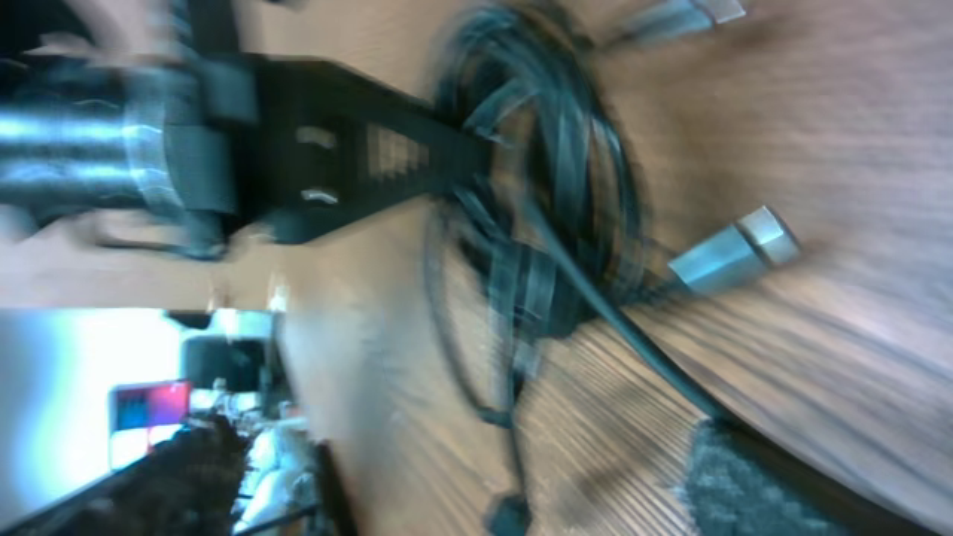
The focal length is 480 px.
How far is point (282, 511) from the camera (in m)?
0.487
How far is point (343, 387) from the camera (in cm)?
51.8
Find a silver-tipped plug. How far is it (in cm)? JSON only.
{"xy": [752, 246], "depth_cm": 13.1}
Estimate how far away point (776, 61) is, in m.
0.134
